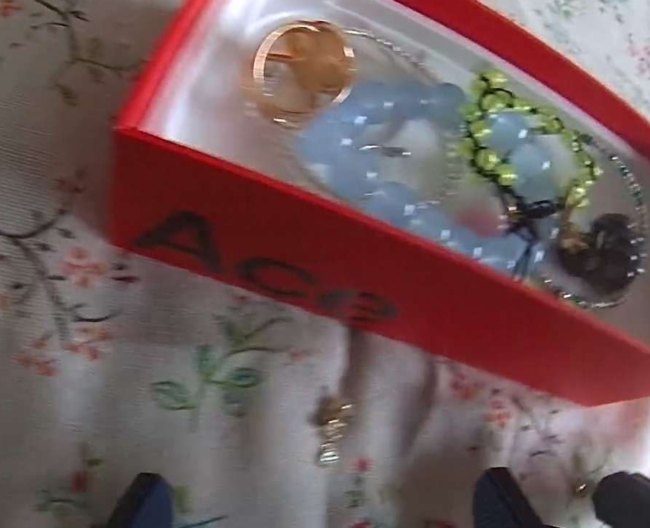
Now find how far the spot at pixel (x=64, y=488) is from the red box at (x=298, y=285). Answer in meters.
0.080

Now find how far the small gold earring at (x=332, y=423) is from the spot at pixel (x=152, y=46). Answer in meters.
0.133

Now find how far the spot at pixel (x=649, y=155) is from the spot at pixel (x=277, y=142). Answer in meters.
0.146

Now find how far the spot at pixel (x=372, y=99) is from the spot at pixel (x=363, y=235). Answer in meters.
0.050

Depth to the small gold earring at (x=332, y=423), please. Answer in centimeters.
14.8

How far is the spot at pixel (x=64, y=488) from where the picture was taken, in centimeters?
11.0

